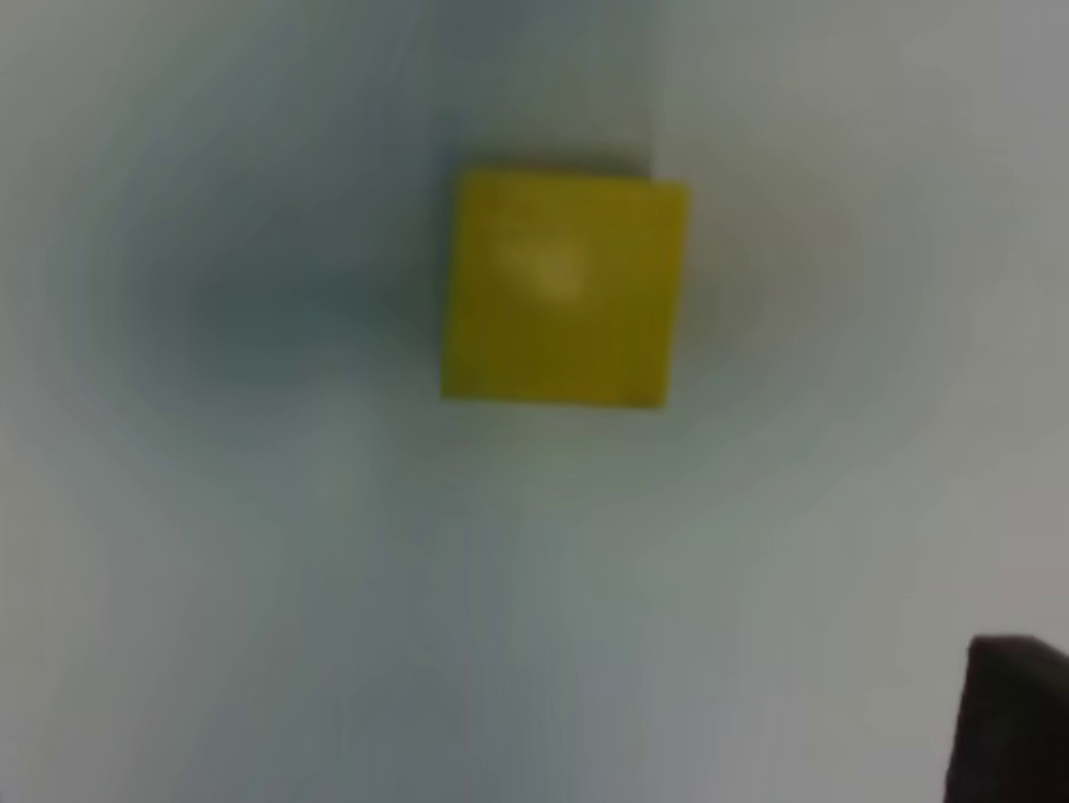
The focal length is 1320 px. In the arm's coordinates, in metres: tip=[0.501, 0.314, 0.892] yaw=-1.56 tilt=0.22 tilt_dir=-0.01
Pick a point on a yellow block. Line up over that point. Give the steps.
Yellow block: at (568, 262)
Going straight down, the gripper lands at: (463, 377)
Gap right in the picture: about 0.017 m
Gap up in the picture: about 0.028 m
Picture right, in the arm's axes = (cos(yaw), sin(yaw)) = (cos(-1.56), sin(-1.56)) = (0.011, -1.000)
Picture up, in the arm's axes = (-sin(yaw), cos(yaw)) = (1.000, 0.011)
Move = gap right * picture right + gap up * picture up = 0.017 * (0.011, -1.000) + 0.028 * (1.000, 0.011) = (0.028, -0.017) m
Goal = tip + move = (0.501, 0.314) + (0.028, -0.017) = (0.529, 0.297) m
Distance to move = sqrt(0.028^2 + (-0.017)^2) = 0.033 m
Lined up to begin with (within 0.02 m)? 0.033 >= 0.02, so no
